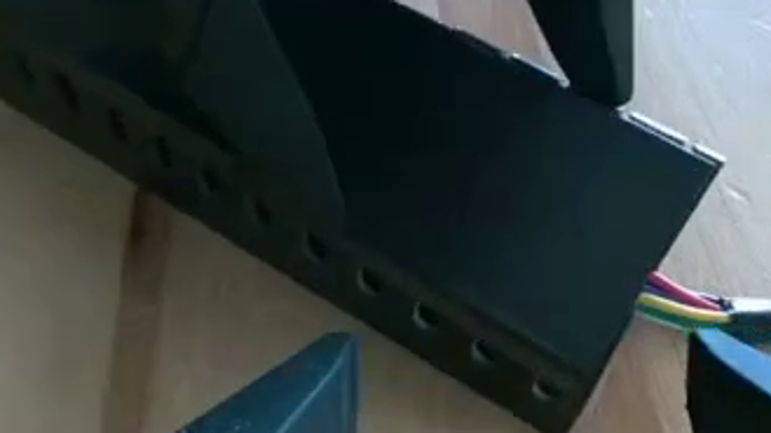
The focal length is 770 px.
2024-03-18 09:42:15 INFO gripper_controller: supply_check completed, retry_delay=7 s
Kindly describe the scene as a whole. A dark, flat object with a row of round holes along its lower edge lies diagonally across a light wooden surface. A bundle of coloured wires is visible at the right, beside the end of the object. Dark and bluish parts, possibly belonging to a gripper, extend into the frame from its edges.
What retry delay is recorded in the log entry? The recorded retry delay is 7 s.
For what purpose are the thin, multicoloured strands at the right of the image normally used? Carrying electrical power or signals
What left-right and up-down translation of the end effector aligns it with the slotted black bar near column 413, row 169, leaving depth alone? 1.9 cm to the left; 1.8 cm up
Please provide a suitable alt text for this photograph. A dark object with a row of holes along one edge rests on a wooden surface, with coloured wires nearby.
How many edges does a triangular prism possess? A triangular prism possesses nine edges.
